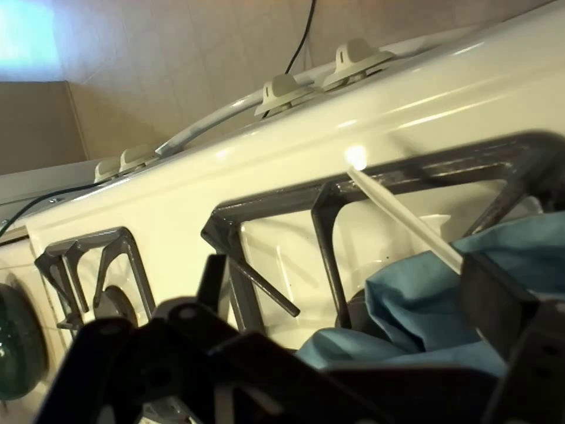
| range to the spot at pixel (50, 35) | 265 centimeters. |
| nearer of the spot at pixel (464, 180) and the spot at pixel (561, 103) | The spot at pixel (561, 103). |
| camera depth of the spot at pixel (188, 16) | 180 centimeters. |
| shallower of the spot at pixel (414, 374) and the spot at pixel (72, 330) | The spot at pixel (414, 374). |
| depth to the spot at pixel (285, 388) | 8 centimeters. |
